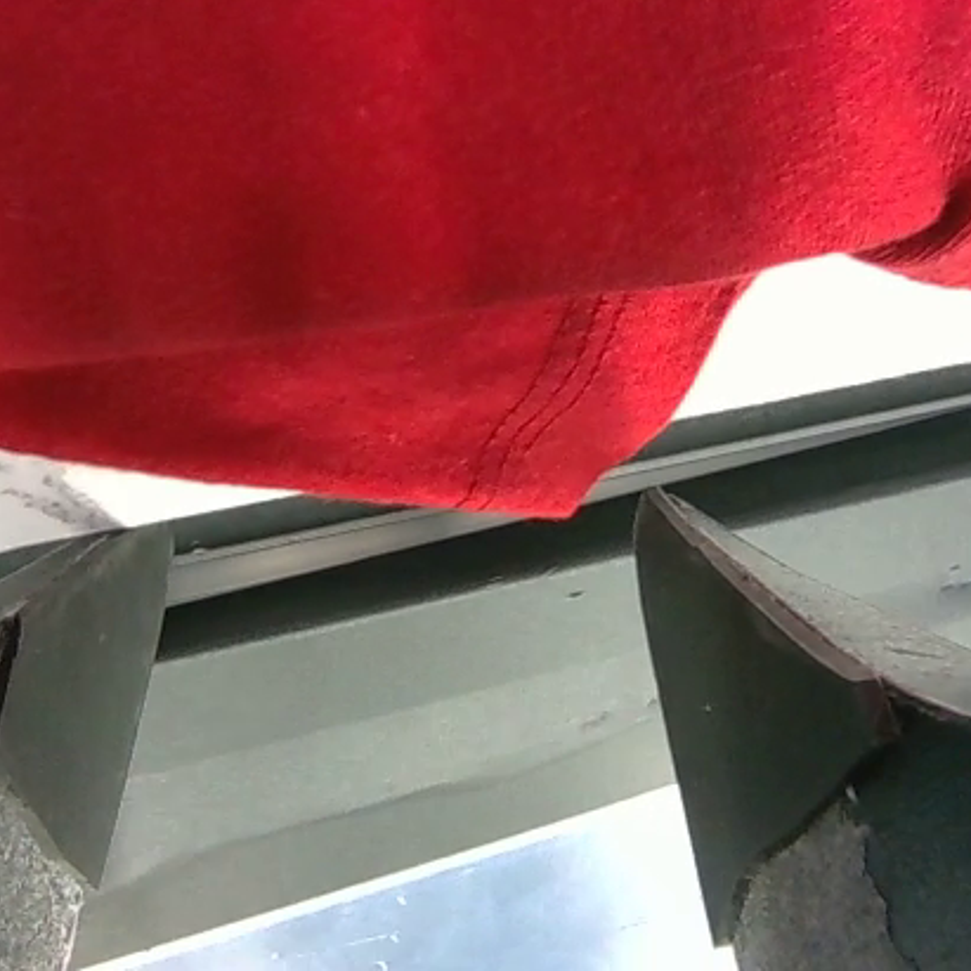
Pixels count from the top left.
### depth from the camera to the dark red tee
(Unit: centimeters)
8.7 cm.

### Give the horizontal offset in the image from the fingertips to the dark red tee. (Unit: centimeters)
Left by 0.4 cm.

